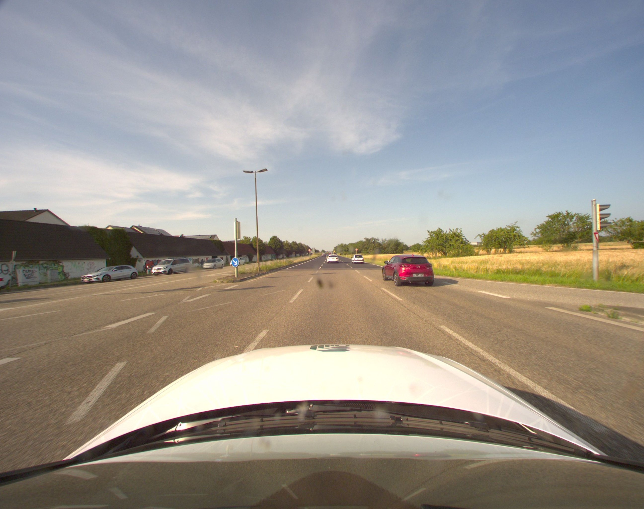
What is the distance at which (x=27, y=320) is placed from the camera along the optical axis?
6168mm

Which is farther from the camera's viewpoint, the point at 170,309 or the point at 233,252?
the point at 233,252

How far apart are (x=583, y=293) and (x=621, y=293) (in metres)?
1.32

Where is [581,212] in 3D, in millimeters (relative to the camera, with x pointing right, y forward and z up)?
(41860, 39517, 6514)

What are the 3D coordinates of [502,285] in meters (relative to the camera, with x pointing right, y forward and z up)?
(8.06, 11.05, -1.48)

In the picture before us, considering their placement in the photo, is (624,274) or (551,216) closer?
(624,274)

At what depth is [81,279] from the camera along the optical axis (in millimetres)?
23603

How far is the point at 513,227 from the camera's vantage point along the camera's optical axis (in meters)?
40.8

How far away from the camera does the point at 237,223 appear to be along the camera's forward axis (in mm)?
15755

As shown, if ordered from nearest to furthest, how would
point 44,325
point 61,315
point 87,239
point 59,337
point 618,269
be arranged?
point 59,337 → point 44,325 → point 61,315 → point 618,269 → point 87,239

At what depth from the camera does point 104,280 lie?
21081 mm

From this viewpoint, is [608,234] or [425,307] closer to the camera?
[425,307]

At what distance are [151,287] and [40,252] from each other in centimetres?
2238

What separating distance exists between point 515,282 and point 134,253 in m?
46.2

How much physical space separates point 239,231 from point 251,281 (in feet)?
11.8

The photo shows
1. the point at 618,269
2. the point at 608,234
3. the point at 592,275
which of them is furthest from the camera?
the point at 608,234

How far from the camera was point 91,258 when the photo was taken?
2894 centimetres

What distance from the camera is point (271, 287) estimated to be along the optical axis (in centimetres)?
1163

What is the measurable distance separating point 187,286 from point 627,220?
55889mm

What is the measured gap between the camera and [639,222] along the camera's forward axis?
34811mm

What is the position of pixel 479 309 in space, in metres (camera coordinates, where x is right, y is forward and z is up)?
(4.12, 6.49, -1.49)

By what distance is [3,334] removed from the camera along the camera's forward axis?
16.5 ft

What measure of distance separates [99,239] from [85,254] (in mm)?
5132
